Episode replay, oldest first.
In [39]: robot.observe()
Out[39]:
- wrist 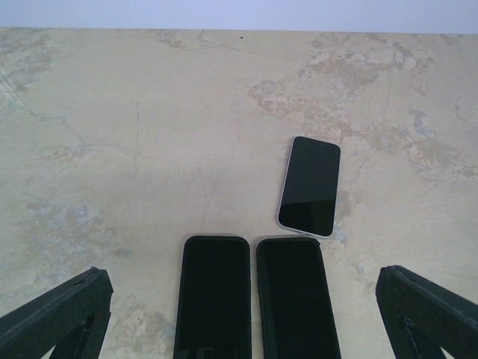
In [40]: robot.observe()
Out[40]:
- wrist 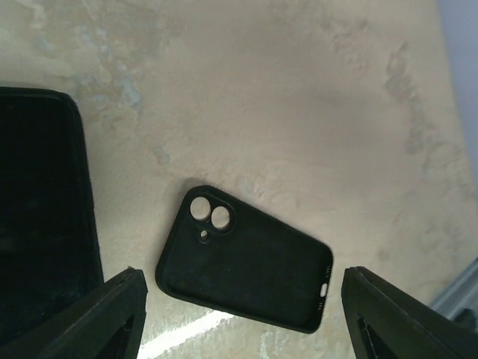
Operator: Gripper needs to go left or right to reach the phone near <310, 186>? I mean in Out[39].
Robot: right
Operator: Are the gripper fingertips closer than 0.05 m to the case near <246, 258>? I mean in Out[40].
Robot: no
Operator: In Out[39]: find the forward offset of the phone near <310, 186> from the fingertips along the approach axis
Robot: 0.28 m
